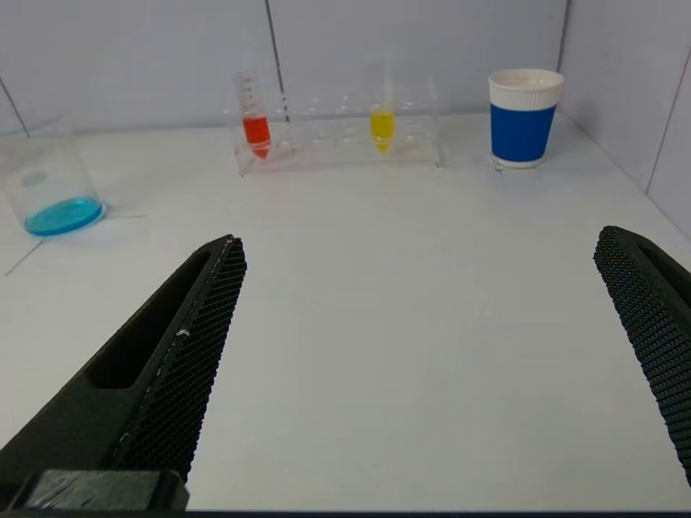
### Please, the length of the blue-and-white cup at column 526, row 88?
111 millimeters

